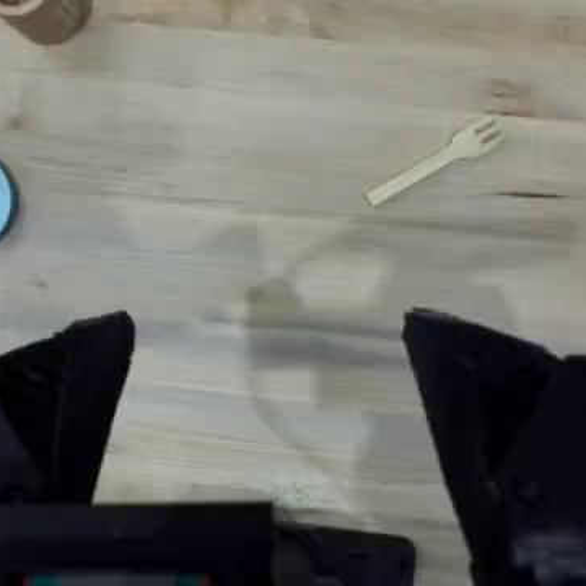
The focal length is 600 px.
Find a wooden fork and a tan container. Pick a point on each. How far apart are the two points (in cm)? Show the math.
Wooden fork: pixel (476, 139), depth ~ 45.2 cm
Tan container: pixel (56, 25), depth ~ 44.4 cm
Difference in the image plane ~ 32.7 cm
Depth difference = 45.2 - 44.4 = 0.8 cm
Straight-line distance = sqrt(difference in the image plane**2 + depth difference**2) = sqrt(32.7**2 + 0.8**2) = 32.7 cm
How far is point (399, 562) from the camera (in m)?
0.453
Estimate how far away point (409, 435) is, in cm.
47.1
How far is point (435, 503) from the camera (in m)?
0.473
